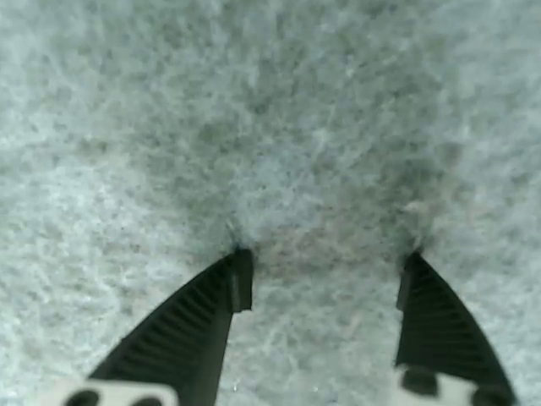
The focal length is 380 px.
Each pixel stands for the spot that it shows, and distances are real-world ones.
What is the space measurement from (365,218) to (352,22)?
5.8 centimetres

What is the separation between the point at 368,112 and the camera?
0.104 meters

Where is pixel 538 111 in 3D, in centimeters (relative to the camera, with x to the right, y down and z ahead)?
(7.1, -2.5, 10.2)

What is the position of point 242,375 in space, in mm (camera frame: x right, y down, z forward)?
(-12, 75, 167)

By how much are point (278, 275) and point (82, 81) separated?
86mm

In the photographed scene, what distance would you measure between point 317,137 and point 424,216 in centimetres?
4.4

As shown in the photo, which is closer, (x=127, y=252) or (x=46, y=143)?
(x=46, y=143)

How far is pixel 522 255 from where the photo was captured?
129mm

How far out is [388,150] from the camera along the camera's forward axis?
0.361 feet

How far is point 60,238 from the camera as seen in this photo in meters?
0.129

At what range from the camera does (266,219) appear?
12.4 centimetres

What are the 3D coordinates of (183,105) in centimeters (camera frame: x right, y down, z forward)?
(-2.4, -2.7, 10.5)

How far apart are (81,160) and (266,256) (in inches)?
2.59

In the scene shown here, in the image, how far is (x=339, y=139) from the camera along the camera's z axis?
4.28 inches

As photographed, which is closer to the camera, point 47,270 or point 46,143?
point 46,143

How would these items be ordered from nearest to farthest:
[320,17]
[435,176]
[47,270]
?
[320,17]
[435,176]
[47,270]

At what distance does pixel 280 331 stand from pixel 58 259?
3.36 inches

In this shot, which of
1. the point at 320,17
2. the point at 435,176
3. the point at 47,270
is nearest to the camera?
the point at 320,17

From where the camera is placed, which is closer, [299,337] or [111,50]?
[111,50]

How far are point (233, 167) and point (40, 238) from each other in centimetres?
7.2

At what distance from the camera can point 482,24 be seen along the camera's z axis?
92 millimetres

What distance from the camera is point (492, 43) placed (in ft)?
0.309

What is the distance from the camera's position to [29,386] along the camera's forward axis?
176 millimetres
